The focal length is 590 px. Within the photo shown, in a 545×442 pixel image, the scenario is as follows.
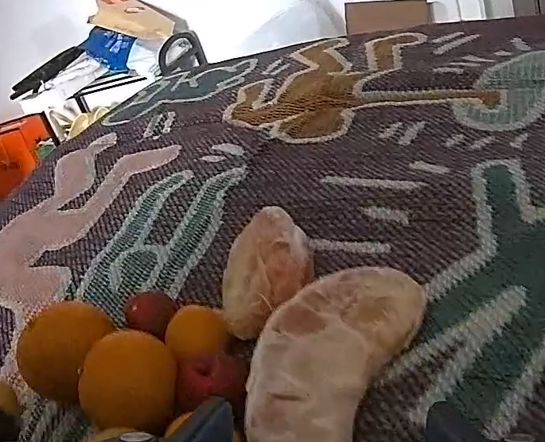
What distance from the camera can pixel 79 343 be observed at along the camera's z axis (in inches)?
8.20

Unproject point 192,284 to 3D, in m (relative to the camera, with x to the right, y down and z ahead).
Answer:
(-0.035, 0.028, 0.258)

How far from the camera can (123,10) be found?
1822mm

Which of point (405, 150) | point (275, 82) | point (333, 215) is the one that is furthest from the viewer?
point (275, 82)

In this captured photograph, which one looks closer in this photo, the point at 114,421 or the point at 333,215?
the point at 114,421

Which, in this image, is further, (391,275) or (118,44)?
(118,44)

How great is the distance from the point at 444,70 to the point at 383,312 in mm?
213

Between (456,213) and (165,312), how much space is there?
0.408 ft

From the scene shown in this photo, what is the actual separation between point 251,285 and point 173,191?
0.425 feet

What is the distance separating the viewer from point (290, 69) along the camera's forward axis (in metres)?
0.451

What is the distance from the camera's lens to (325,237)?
0.257 meters

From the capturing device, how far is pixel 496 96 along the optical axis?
31.5cm

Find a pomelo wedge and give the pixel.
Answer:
(329, 373)

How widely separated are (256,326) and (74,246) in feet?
0.516

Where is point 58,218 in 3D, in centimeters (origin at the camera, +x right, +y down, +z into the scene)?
(-14.1, -0.4, 37.4)

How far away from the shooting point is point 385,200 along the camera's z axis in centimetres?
26.1

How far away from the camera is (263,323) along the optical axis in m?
0.213

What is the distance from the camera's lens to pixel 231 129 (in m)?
0.384
